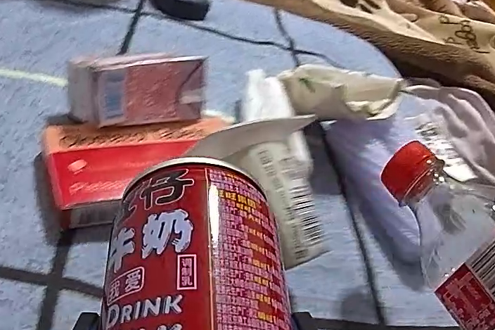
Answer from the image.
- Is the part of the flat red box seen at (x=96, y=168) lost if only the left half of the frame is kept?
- no
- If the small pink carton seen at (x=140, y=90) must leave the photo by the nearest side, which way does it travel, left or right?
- left
